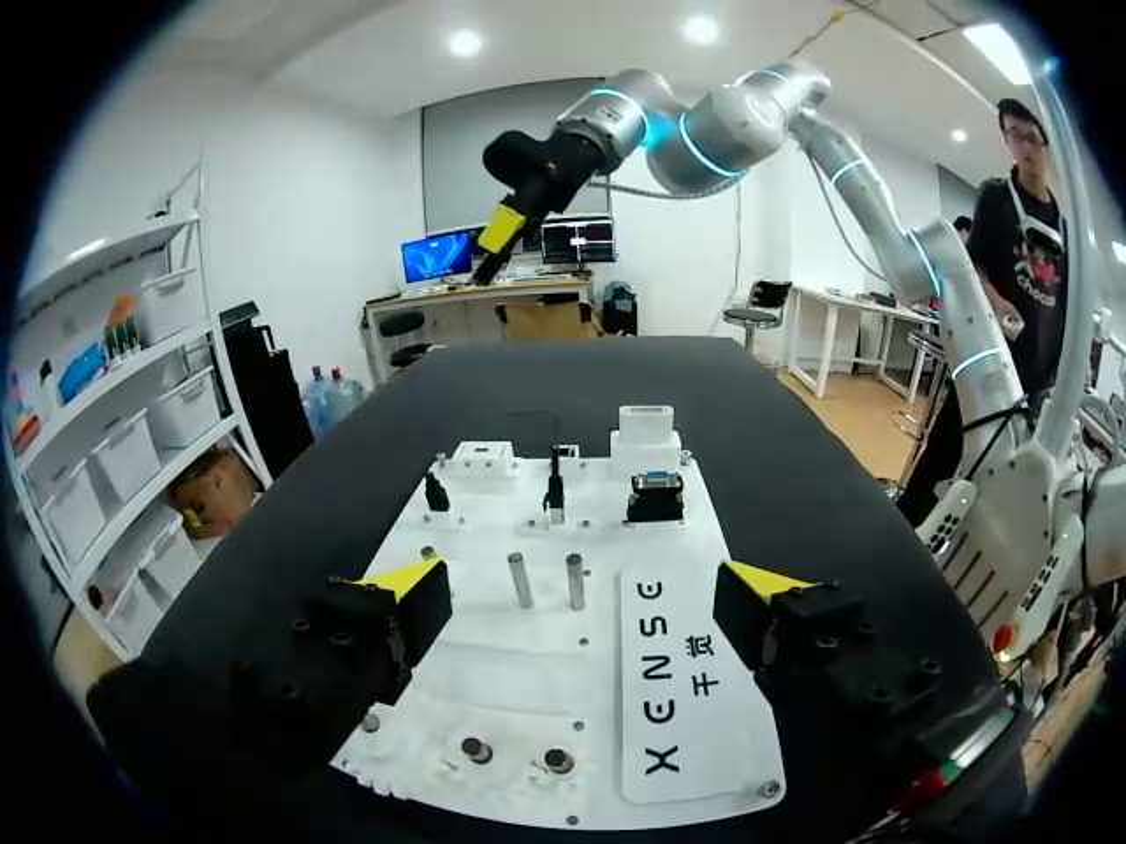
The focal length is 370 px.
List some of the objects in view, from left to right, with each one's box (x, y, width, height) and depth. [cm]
1. white assembly board: [334, 443, 451, 387]; 15.7 cm
2. black stool: [378, 309, 55, 60]; 209.4 cm
3. computer monitor: [401, 230, 71, 55]; 267.9 cm
4. black connector plug: [424, 471, 26, 41]; 25.8 cm
5. metal peg: [507, 552, 26, 56]; 18.8 cm
6. computer monitor: [542, 216, 74, 48]; 268.8 cm
7. metal peg: [567, 554, 17, 56]; 17.7 cm
8. white connector block: [611, 406, 70, 71]; 30.5 cm
9. black stool: [723, 280, 69, 70]; 193.7 cm
10. white desk: [786, 285, 152, 118]; 202.7 cm

